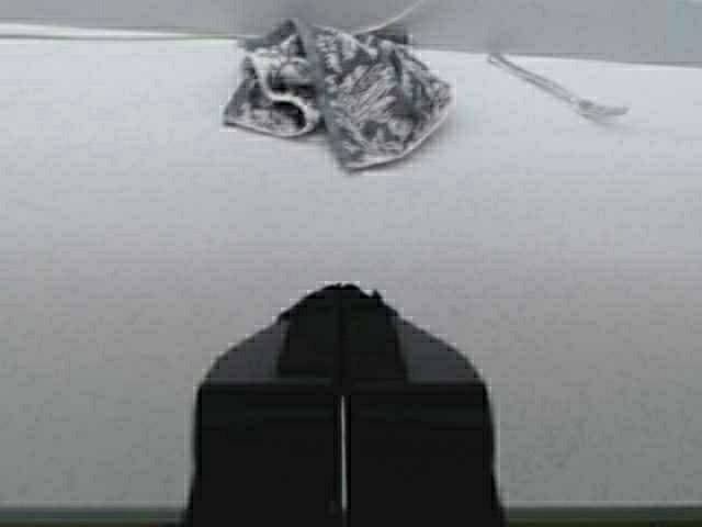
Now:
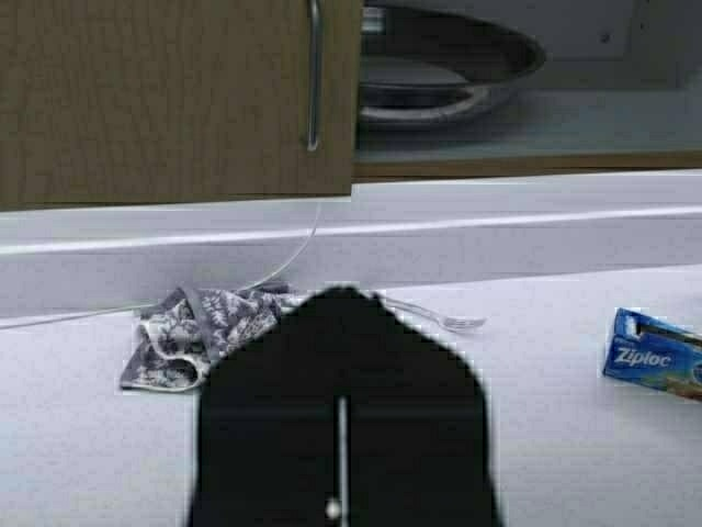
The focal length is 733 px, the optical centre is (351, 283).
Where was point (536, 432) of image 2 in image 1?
[663, 240]
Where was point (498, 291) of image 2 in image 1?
[642, 77]
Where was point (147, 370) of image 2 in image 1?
[252, 108]
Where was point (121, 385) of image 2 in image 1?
[224, 121]
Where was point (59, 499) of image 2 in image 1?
[159, 230]
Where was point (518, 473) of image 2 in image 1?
[637, 280]
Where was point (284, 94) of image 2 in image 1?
out of view
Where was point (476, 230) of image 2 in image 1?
out of view
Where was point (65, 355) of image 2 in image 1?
[164, 79]
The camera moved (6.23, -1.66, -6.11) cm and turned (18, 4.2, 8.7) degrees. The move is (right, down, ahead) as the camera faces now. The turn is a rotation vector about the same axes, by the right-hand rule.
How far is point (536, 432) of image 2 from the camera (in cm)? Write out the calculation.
Match in image 1: (663, 240)
Lens distortion: small
Without the rotation = (663, 240) rotated by (-18, -4.2, -8.7) degrees = (615, 428)
Disparity in x = 615 - 536 = 79 px
Pixels from centre = 615 - 351 = 264 px
Depth = (focal length × move right - pixels from centre × move ahead) / disparity = (733 × 6.23 - 264 × (-6.11)) / 79 = (4566.59 - (-1613.04)) / 79 = 6179.63 / 79 = 78.2 cm
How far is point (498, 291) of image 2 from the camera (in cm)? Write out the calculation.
Match in image 1: (642, 77)
Lens distortion: small
Without the rotation = (642, 77) rotated by (-18, -4.2, -8.7) degrees = (555, 279)
Disparity in x = 555 - 498 = 57 px
Pixels from centre = 555 - 351 = 204 px
Depth = (focal length × move right - pixels from centre × move ahead) / disparity = (733 × 6.23 - 204 × (-6.11)) / 57 = (4566.59 - (-1246.44)) / 57 = 5813.03 / 57 = 102.0 cm
